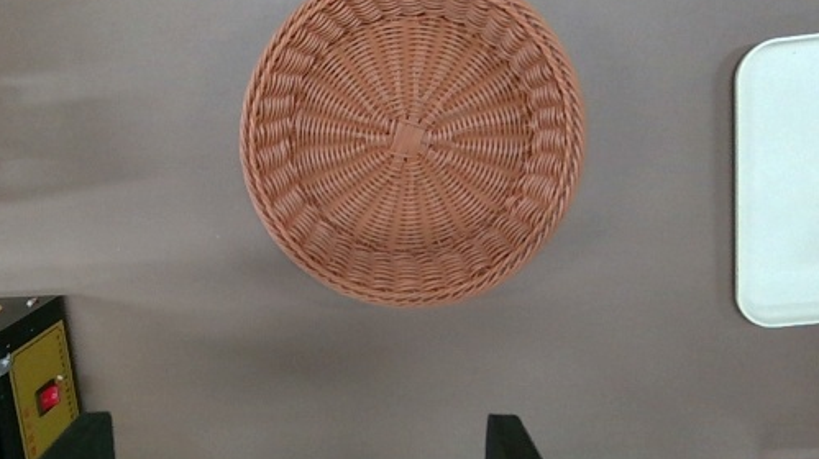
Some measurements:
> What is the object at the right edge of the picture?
A white tray
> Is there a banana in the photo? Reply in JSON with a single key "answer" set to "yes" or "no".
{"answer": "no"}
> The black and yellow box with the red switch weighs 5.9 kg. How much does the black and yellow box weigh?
The black and yellow box weighs 5.9 kg.
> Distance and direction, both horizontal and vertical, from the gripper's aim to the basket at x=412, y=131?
Right by 70 millimeters, up by 62 millimeters
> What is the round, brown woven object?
It is a wicker basket.
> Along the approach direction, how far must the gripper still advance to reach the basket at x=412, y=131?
433 millimeters
